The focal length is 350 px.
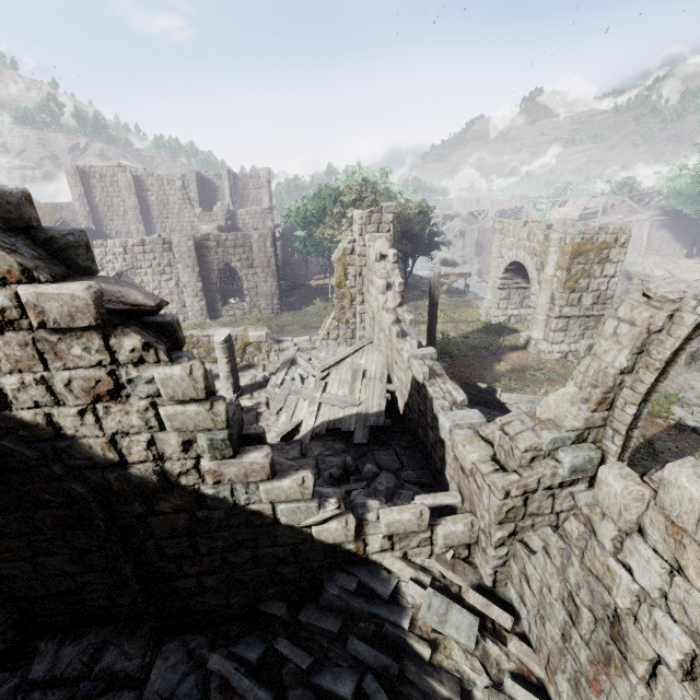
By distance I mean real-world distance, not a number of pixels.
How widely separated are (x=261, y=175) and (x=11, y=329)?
51.2m

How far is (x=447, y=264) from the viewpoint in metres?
58.0

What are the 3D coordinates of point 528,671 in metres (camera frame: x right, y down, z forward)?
(2.32, 4.16, 4.53)

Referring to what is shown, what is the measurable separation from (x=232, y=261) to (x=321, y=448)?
18625mm

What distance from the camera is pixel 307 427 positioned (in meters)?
9.77

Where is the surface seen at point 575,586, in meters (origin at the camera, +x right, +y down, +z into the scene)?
(2.39, 2.50, 3.70)

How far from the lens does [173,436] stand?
12.8 feet

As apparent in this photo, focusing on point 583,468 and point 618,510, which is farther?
point 583,468

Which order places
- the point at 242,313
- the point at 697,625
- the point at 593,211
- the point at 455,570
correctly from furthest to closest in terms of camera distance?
the point at 593,211
the point at 242,313
the point at 455,570
the point at 697,625

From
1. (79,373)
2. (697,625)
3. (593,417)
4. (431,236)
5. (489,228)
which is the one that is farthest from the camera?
(489,228)

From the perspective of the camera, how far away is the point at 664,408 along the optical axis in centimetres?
1223

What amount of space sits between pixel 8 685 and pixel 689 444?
51.5ft

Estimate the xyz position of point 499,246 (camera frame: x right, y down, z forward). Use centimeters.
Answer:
(898, -622, 2106)

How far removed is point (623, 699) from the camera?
3.20m

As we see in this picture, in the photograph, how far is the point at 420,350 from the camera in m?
8.96

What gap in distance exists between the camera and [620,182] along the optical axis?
6375cm

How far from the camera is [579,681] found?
149 inches

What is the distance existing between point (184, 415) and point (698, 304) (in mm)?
5820

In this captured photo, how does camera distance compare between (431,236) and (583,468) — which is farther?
(431,236)

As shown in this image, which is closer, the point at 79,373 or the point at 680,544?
the point at 680,544

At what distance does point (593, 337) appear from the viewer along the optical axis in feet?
16.2

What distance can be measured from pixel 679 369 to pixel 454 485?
1801 centimetres

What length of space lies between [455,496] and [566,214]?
70.7 meters
